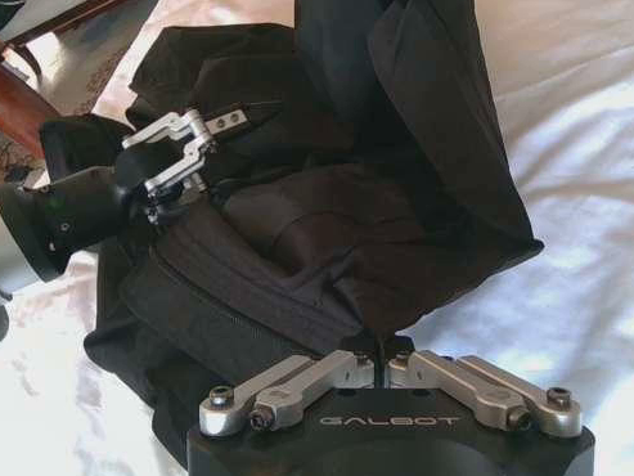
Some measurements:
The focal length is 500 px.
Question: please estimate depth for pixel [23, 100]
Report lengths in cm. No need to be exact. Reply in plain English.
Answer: Pixel [23, 100] is at a depth of 94 cm.

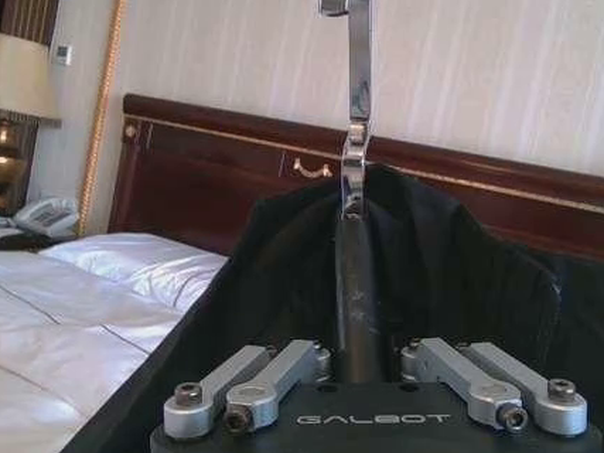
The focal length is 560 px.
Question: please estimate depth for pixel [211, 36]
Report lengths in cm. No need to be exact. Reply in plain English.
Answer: Pixel [211, 36] is at a depth of 215 cm.

